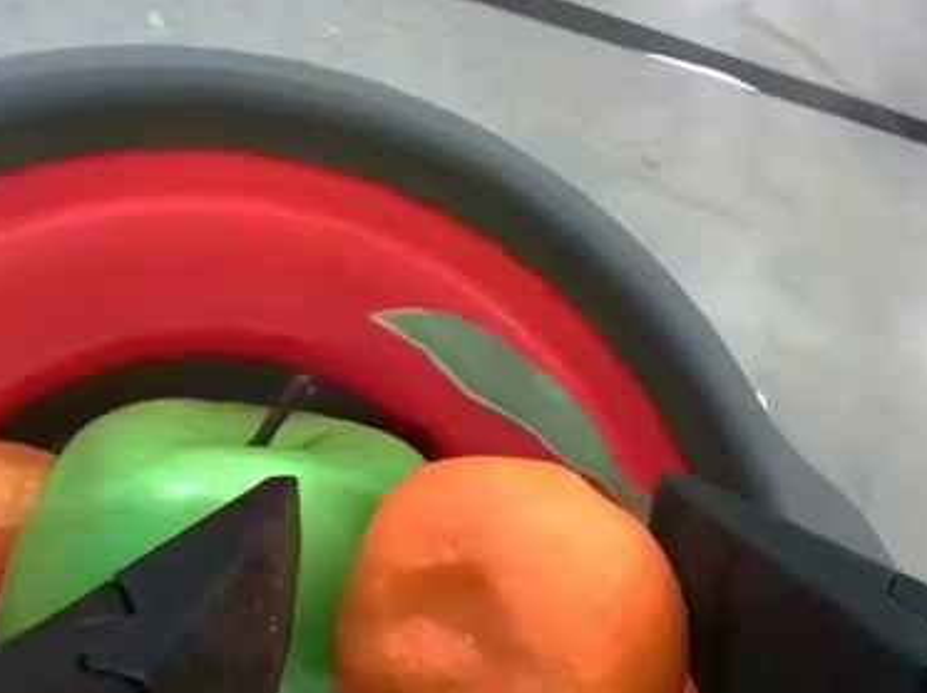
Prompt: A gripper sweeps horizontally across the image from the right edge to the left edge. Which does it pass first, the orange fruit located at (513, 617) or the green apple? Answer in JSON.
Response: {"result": "the orange fruit"}

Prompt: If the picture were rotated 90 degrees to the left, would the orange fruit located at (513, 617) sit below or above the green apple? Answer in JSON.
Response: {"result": "above"}

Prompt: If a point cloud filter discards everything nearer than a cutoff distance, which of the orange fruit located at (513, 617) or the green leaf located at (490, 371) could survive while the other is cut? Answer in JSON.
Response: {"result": "the green leaf"}

